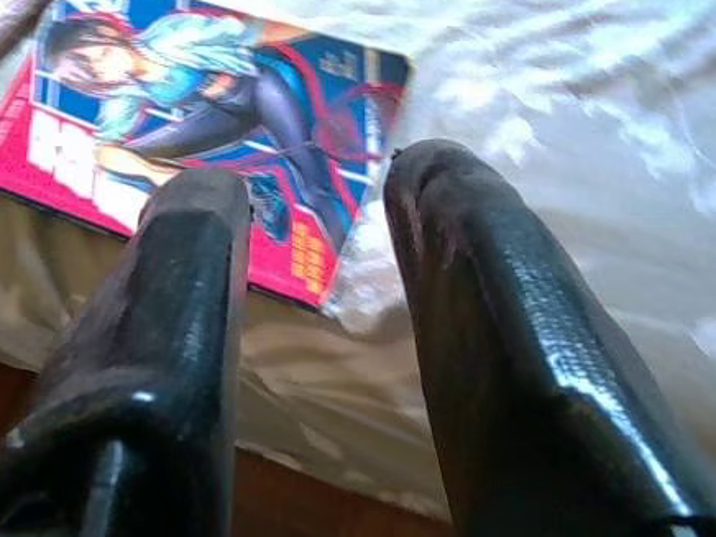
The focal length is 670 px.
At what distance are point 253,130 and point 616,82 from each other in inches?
8.30

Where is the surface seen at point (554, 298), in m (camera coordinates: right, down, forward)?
(0.018, 0.003, 0.064)

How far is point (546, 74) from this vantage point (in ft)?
1.258

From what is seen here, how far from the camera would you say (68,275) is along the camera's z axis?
352 millimetres

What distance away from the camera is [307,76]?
0.360 meters

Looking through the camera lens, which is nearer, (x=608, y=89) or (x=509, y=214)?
(x=509, y=214)

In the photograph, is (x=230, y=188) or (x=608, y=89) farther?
(x=608, y=89)

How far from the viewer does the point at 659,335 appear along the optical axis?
0.339m

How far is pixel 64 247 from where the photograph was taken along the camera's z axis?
13.72 inches

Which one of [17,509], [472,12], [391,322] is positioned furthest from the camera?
[472,12]

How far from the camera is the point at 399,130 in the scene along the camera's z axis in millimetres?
364

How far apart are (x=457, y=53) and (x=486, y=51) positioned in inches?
0.69

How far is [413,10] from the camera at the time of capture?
1.293ft

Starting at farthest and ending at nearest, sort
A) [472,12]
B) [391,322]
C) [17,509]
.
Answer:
[472,12]
[391,322]
[17,509]

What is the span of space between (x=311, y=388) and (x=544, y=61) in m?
0.231

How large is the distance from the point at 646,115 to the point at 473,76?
99mm

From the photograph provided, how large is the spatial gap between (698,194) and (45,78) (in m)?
0.366

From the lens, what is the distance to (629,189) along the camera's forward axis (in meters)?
0.363

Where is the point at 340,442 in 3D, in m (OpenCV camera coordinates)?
(-0.011, 0.101, 0.386)

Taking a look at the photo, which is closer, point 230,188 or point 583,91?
point 230,188

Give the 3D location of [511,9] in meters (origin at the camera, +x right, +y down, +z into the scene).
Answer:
(0.093, -0.158, 0.398)

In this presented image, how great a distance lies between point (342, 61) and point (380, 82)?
2.5 centimetres

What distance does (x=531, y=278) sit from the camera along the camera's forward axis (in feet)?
0.212
